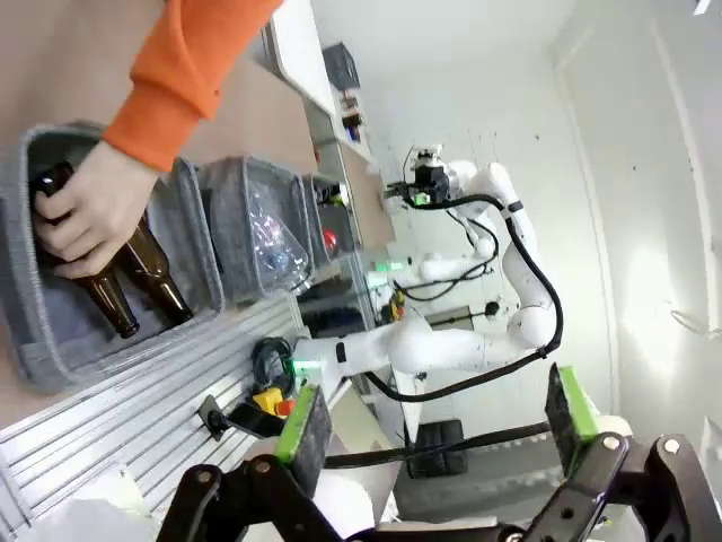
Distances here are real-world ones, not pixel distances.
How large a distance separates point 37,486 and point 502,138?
12.467 feet

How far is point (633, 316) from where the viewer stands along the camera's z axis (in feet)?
9.298

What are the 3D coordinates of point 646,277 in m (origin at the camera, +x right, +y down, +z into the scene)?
(2.095, 0.001, 2.481)

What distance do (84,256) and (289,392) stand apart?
2.541ft

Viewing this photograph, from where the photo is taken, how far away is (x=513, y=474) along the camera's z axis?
334.4 cm

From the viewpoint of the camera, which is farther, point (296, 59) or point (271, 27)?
point (296, 59)

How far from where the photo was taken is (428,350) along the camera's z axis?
1006 mm

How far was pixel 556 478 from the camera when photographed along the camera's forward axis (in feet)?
10.106

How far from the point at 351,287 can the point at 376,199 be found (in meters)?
0.773

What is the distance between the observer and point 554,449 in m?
3.467

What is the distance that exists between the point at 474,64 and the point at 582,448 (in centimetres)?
392.4

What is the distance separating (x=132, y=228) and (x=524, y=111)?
12.154 feet

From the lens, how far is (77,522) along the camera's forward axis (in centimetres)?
34.6

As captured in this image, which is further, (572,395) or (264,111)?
(264,111)

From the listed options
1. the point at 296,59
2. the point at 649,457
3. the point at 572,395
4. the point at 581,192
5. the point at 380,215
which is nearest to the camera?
the point at 649,457

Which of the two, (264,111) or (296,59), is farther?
(296,59)

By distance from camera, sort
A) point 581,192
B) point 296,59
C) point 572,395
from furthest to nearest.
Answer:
point 581,192 > point 296,59 > point 572,395

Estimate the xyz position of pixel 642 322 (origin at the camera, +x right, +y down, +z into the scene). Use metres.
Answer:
(2.207, 0.354, 2.659)

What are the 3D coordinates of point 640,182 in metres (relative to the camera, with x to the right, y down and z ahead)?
(1.906, -0.645, 2.279)

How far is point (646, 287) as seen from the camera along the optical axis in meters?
2.507

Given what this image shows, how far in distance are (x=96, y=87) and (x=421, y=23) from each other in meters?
2.844

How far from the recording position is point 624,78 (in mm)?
2037

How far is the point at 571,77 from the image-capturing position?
9.539ft
